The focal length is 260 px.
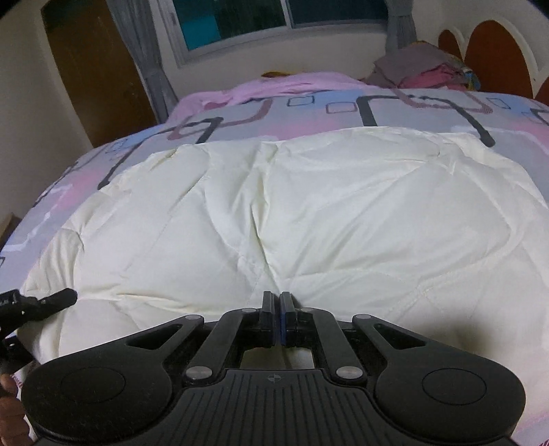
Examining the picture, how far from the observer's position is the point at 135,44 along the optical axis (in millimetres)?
1201

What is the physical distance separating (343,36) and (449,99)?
4.620ft

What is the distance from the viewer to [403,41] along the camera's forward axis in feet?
4.061

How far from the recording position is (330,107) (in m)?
0.481

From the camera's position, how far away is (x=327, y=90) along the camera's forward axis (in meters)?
0.676

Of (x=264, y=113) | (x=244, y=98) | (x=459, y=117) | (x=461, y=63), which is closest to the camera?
(x=459, y=117)

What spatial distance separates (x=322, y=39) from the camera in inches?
54.62

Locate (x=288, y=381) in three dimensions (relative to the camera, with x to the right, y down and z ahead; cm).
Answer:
(0.3, 3.4, 5.4)

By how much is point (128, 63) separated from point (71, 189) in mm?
1578

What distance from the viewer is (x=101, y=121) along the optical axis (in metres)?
1.706

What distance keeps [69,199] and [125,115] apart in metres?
1.708

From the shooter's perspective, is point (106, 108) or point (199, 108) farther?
point (106, 108)

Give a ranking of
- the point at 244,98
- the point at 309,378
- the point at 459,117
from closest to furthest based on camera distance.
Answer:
the point at 309,378
the point at 459,117
the point at 244,98

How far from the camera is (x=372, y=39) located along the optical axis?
132.8cm

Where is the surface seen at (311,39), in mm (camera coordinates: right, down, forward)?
(246, -1387, 1394)

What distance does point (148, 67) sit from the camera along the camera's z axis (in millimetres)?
1373

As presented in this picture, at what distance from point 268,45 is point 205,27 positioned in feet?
1.612

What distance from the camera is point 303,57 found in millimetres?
1485

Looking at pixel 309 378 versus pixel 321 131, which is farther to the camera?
pixel 321 131

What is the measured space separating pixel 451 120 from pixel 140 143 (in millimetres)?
721

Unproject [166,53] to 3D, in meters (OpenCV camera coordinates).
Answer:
(-0.817, -1.367, 1.414)

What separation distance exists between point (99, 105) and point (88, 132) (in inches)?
12.69
